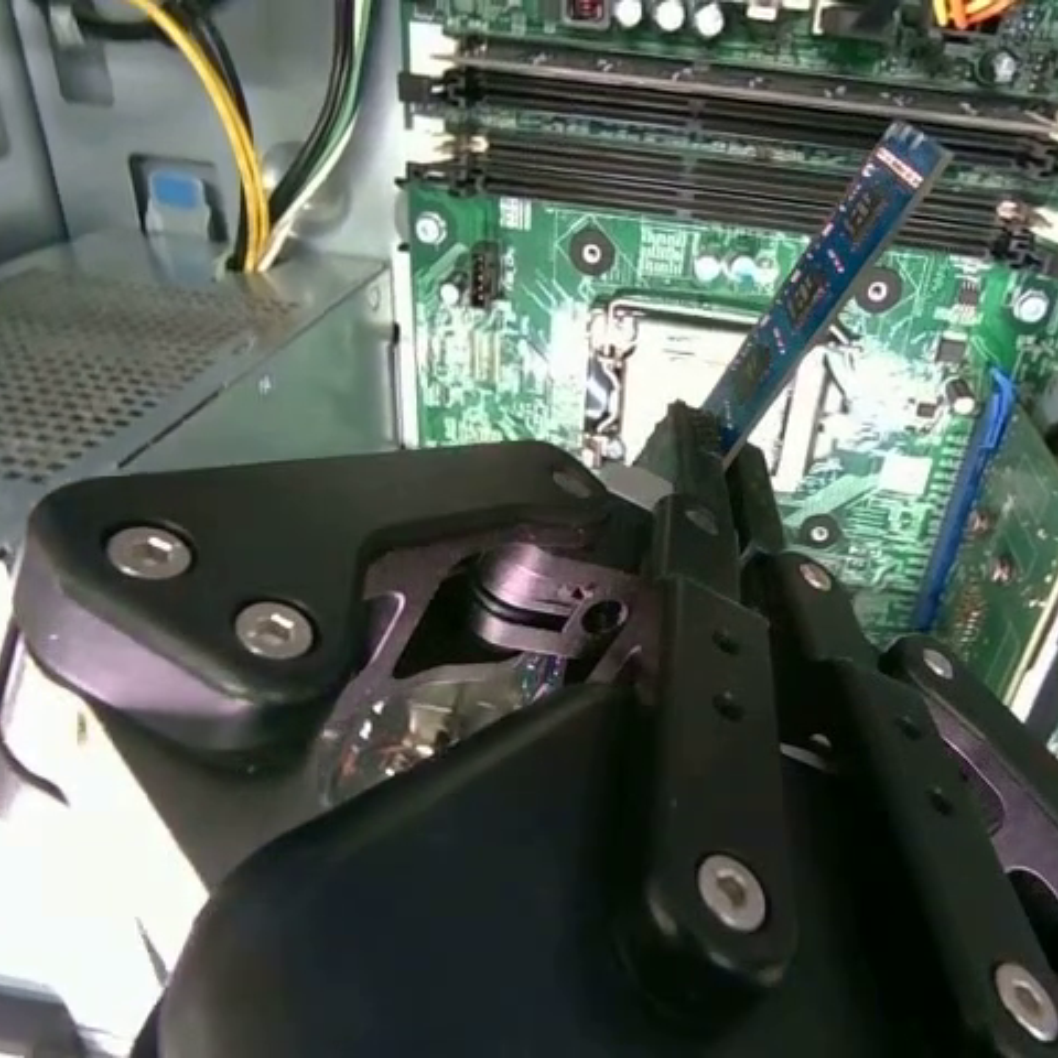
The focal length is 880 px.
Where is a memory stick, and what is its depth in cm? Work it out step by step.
Pixel: (909, 159)
Edge pixels: (720, 430), (925, 135)
Size in pixels = √((925 − 720)² + (430 − 135)²) = 359 px
True size ≈ 6.0 cm
Depth = focal length × true size ÷ size in pixels = 880 × 6.0 ÷ 359 = 14.7 cm
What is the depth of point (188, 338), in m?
0.191
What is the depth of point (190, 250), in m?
0.244
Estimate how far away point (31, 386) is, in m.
0.165
